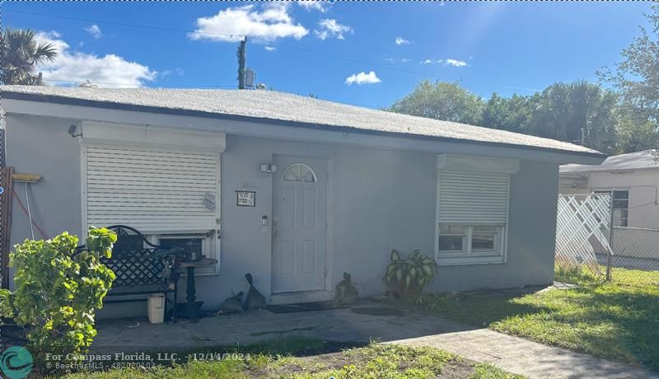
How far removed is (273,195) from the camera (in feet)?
24.6

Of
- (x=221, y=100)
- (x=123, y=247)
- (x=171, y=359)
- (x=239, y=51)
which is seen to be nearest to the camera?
(x=171, y=359)

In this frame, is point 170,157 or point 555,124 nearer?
point 170,157

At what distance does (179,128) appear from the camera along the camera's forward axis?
633 centimetres

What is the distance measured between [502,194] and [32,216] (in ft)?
26.8

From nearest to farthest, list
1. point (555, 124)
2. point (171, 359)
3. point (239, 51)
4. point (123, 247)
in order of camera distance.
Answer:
point (171, 359)
point (123, 247)
point (239, 51)
point (555, 124)

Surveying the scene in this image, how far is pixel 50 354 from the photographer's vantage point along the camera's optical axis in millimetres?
4129

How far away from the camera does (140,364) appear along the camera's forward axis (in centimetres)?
441

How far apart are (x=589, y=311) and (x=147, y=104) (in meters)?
7.00

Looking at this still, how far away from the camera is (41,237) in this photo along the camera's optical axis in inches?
234

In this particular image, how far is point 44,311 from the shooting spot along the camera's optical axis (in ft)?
13.3

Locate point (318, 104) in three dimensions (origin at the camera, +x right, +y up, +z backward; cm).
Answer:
(-23, 180, -982)

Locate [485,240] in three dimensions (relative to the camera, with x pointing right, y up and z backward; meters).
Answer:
(3.18, -1.03, -9.48)

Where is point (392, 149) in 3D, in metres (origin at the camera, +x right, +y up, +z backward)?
(1.10, 0.69, -8.10)

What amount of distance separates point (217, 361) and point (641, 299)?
24.8ft

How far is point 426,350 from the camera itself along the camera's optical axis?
5.11 meters

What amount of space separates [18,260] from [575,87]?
2985 cm

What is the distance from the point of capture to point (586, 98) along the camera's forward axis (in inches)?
1078

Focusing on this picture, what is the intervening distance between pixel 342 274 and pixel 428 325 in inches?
77.6

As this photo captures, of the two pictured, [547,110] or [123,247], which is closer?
[123,247]

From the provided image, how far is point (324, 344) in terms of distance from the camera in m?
5.24

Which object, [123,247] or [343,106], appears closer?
[123,247]

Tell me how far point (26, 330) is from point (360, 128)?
481 centimetres
